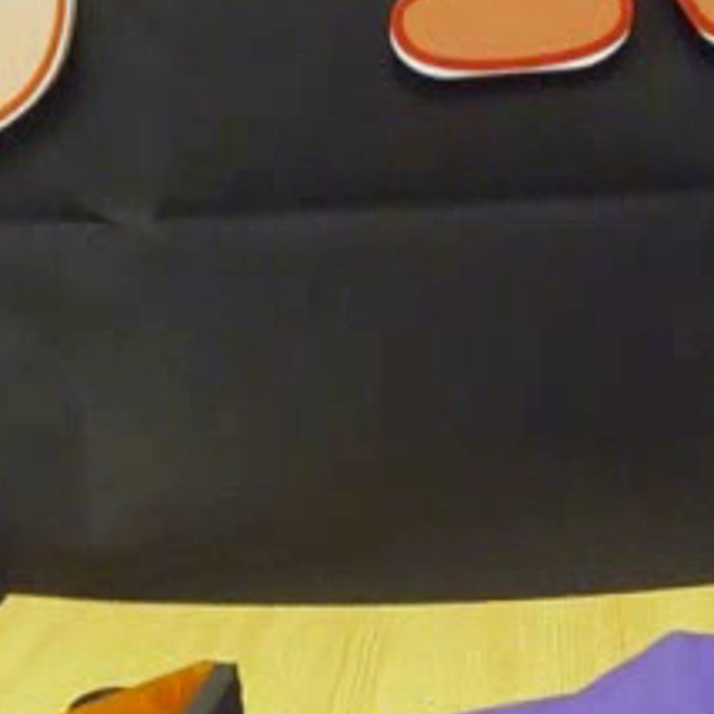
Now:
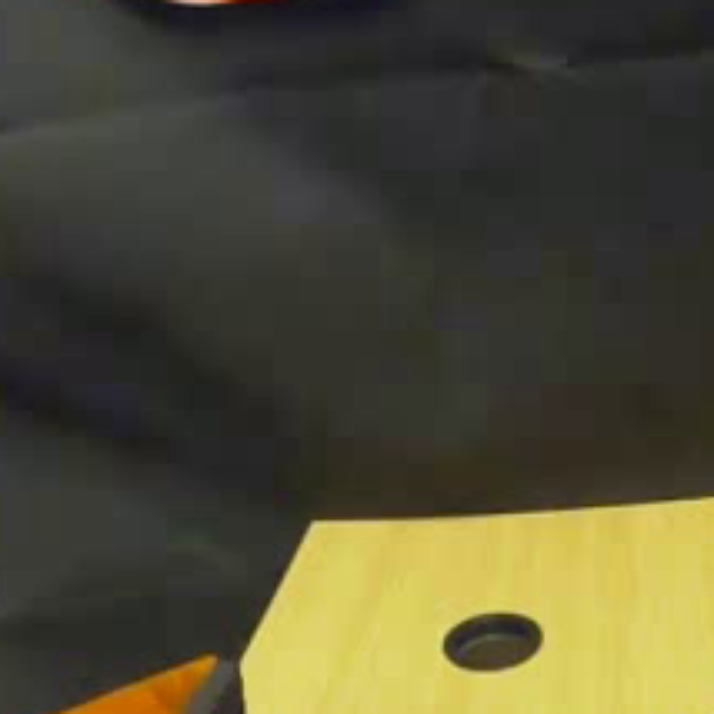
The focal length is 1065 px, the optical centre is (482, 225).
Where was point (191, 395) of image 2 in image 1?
out of view
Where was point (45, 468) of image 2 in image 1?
out of view
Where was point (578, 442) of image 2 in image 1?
[200, 547]
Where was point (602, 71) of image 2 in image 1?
[175, 224]
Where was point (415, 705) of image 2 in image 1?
out of view
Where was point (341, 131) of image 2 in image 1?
out of view
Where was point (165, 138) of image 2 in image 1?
out of view
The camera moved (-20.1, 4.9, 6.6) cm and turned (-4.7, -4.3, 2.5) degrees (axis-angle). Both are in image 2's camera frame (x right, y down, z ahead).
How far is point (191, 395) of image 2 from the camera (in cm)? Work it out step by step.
Same point in image 1: out of view, so can't triangulate
Estimated depth ≈ 68.2 cm
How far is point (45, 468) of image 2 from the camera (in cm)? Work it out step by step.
Same point in image 1: out of view, so can't triangulate
Estimated depth ≈ 71.3 cm
